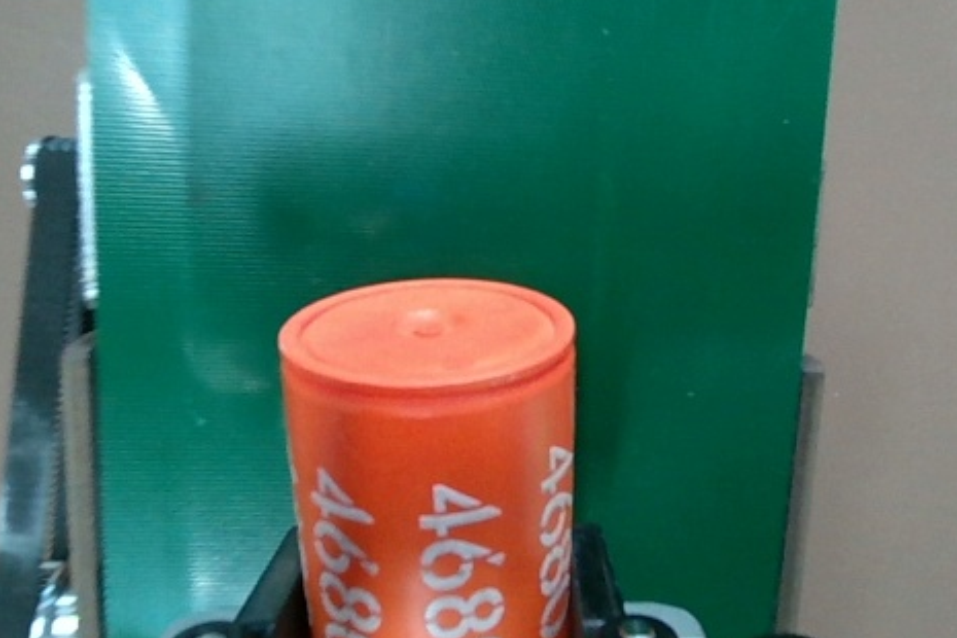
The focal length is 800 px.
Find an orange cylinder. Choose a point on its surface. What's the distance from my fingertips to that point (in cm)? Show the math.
Where the fingertips would meet: at (446, 567), depth ≈ 16.4 cm
Orange cylinder: at (429, 484), depth ≈ 10.7 cm
Forward = object depth - fingertip depth = 10.7 - 16.4 = -5.7 cm
Right of the fingertips ≈ 0.1 cm
Down from the fingertips ≈ -3.3 cm
Total distance = √(forward² + right² + down²) = √((-5.7)² + 0.1² + (-3.3)²) = 6.6 cm
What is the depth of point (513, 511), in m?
0.113
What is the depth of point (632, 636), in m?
0.114
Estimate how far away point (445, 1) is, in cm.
15.6
